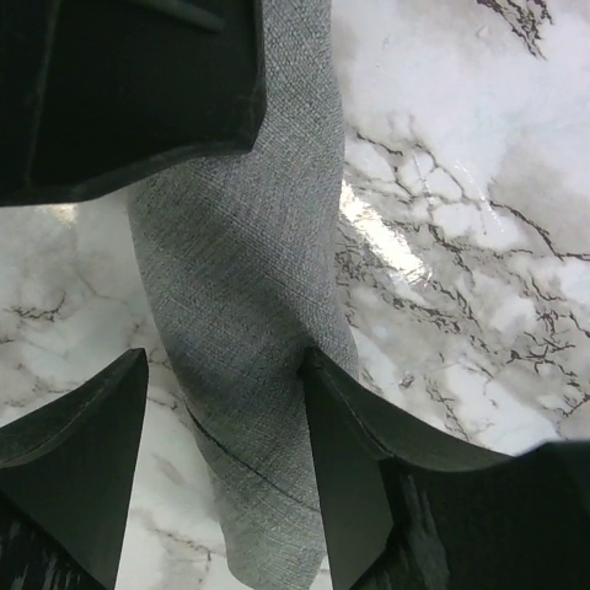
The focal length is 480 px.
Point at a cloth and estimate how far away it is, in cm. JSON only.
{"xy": [234, 230], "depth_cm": 13.0}
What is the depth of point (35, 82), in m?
0.045
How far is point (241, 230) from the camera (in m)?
0.130
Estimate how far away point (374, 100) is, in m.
0.148
